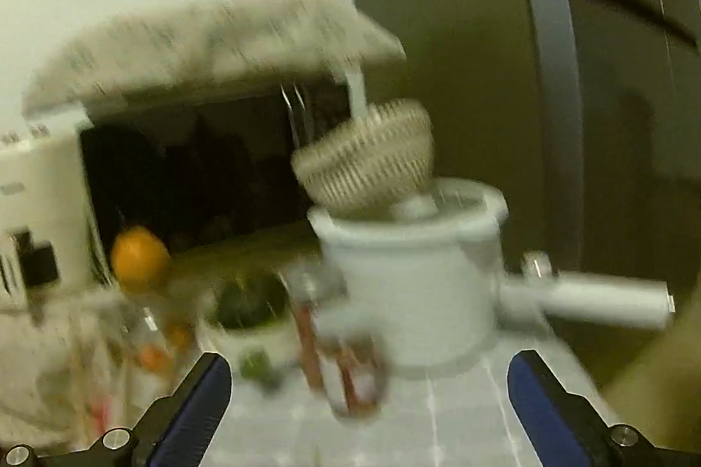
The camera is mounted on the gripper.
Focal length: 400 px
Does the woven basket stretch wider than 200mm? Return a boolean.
false
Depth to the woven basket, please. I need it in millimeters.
Estimated at 404mm.
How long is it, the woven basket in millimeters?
It measures roughly 164mm.
